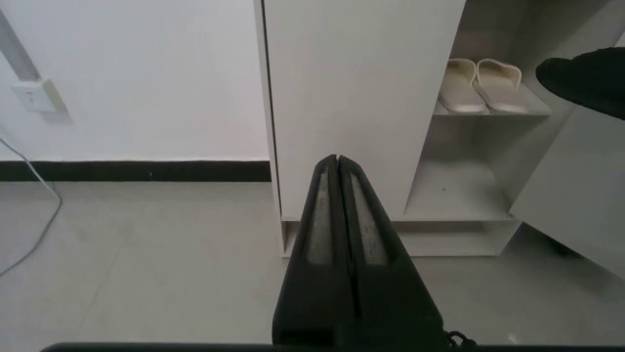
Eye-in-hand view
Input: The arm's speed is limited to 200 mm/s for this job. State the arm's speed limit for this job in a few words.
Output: 200 mm/s
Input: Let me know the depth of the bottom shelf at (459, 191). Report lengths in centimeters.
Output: Around 64.5 centimeters.
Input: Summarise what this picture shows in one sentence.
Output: A black gripper points toward a white cabinet with an open door, where a pair of light-coloured slippers sits on a shelf, beside a white wall with an outlet and a cable.
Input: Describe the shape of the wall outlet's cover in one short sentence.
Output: It is roughly square.
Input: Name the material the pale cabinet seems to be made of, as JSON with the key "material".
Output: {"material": "painted or laminated wood board"}
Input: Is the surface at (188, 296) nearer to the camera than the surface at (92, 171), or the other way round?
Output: The surface at (188, 296).
